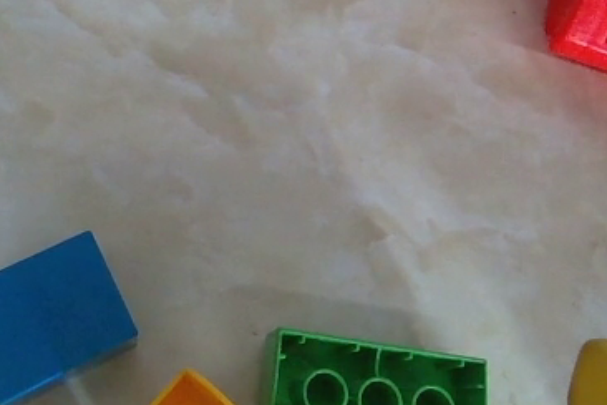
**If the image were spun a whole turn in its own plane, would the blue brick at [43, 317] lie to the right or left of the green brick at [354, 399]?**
Left

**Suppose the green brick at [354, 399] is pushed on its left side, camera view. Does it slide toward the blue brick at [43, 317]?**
No

